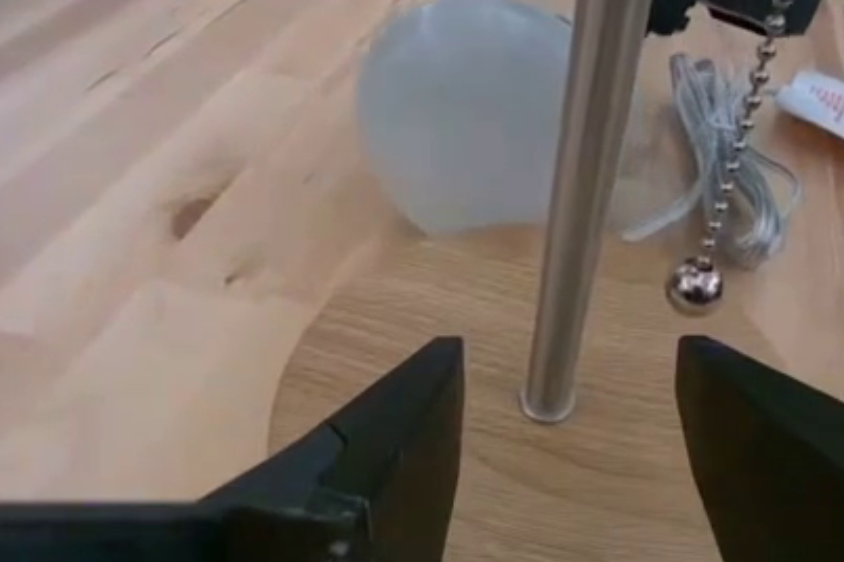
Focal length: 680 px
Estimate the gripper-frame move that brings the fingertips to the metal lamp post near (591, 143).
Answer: 0.5 centimeters to the right; 3.1 centimeters up; 3.1 centimeters forward
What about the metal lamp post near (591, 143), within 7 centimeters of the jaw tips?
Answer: Yes
